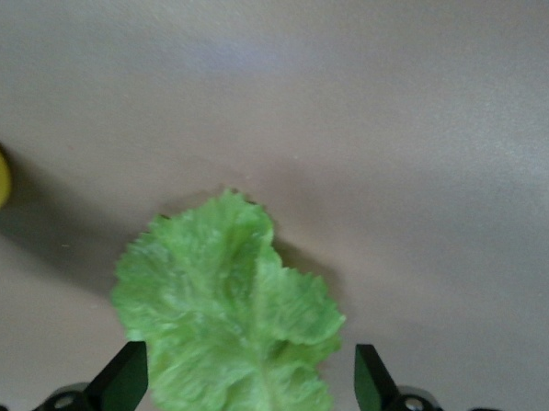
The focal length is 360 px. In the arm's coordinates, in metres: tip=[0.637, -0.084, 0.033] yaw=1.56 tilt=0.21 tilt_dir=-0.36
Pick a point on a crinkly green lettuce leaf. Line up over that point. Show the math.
Crinkly green lettuce leaf: pixel (228, 317)
Where the gripper would land: (257, 329)
Offset right in the image ≈ -0.016 m
Offset up in the image ≈ 0.005 m
Image right, in the arm's axes = (cos(yaw), sin(yaw)) = (cos(1.56), sin(1.56)) = (0.011, 1.000)
Image up, in the arm's axes = (-sin(yaw), cos(yaw)) = (-1.000, 0.011)
Move = offset right × image right + offset up × image up = -0.016 × (0.011, 1.000) + 0.005 × (-1.000, 0.011) = (-0.005, -0.016) m
New position = tip + move = (0.637, -0.084) + (-0.005, -0.016) = (0.632, -0.100) m
Distance to move = √((-0.005)² + (-0.016)²) = 0.017 m
Lined up to begin with (within 0.02 m)? 0.017 < 0.02, so yes
